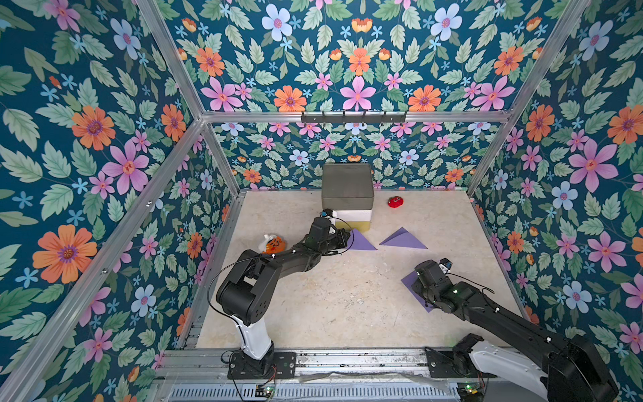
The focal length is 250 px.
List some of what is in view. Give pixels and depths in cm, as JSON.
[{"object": "white ventilation grille", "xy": [415, 393], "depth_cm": 71.2}, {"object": "small red toy", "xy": [396, 201], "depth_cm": 114.1}]
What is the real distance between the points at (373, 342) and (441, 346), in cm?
21.7
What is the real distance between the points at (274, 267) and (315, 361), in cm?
43.4
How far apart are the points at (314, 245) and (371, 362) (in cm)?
40.3
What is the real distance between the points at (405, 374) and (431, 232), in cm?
55.7
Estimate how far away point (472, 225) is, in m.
1.102
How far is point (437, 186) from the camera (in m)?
1.259
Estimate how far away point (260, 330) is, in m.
0.590
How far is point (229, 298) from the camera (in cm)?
49.3
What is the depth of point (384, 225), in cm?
109.4
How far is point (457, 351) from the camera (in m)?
0.677
